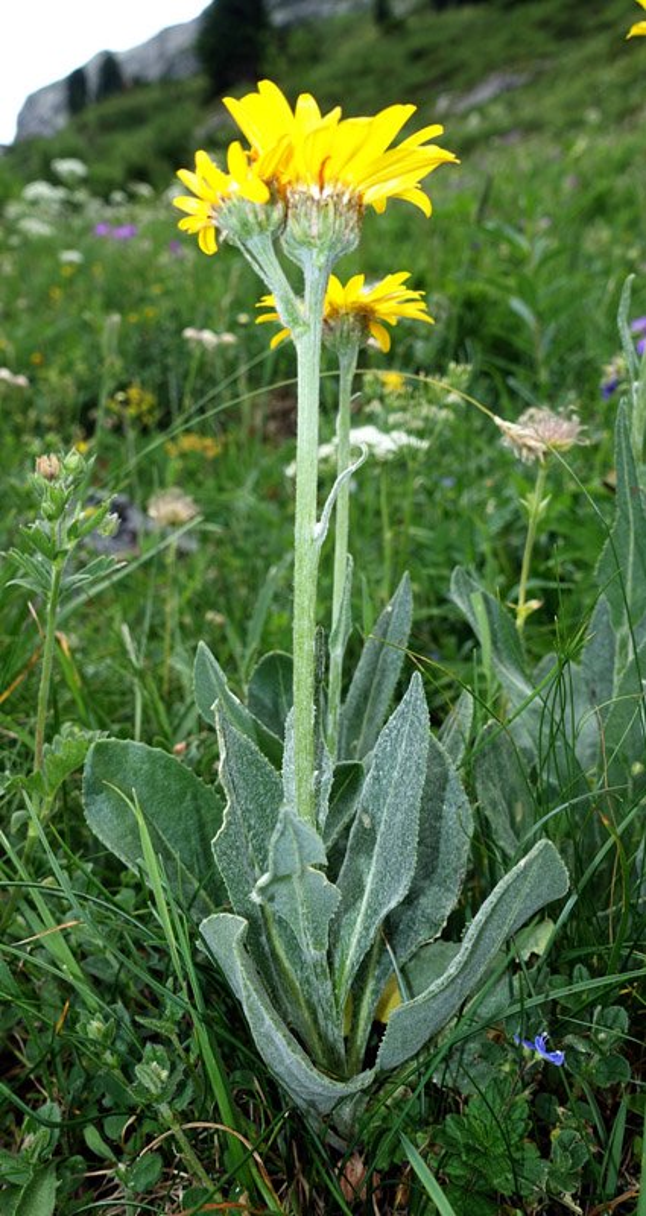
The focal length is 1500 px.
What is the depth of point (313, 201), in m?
0.380
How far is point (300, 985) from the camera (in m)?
0.413
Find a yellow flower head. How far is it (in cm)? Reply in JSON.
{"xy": [338, 148], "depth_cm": 37.3}
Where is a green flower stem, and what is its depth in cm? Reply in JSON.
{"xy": [307, 537], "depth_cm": 38.3}
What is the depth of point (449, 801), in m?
0.439
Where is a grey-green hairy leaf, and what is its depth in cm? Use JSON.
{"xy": [382, 835], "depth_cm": 41.2}
